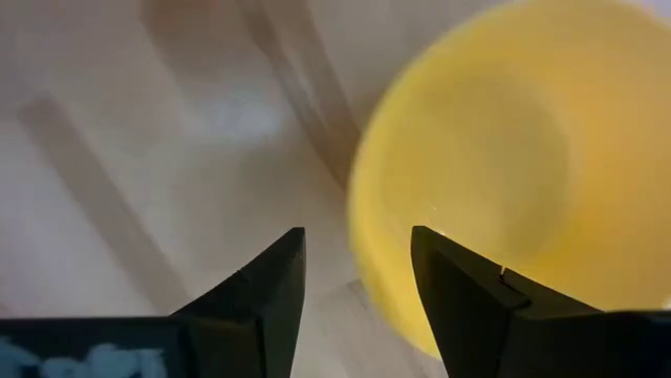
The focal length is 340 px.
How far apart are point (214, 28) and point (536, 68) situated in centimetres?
12.4

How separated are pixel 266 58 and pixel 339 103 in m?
0.033

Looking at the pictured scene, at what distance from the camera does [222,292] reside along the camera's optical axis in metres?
0.066

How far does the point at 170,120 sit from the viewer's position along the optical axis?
138mm

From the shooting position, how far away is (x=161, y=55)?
0.132 metres

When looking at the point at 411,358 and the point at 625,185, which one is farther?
the point at 411,358

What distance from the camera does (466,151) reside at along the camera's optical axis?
14.2 cm

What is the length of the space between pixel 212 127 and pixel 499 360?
0.125m

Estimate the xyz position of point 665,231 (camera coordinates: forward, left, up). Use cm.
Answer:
(13.2, -13.0, -1.6)

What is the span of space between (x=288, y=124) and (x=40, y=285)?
0.131 meters

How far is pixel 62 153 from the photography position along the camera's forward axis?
138 millimetres

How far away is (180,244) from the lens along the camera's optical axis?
149mm

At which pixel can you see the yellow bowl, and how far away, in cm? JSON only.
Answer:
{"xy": [493, 167], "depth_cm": 14.5}

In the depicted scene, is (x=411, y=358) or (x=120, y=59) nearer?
(x=120, y=59)

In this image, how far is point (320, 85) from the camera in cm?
13.8

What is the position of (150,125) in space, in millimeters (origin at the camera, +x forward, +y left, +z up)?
(138, 74, 26)

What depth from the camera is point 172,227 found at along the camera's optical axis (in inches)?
5.79

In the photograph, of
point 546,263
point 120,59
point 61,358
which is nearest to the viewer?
point 61,358
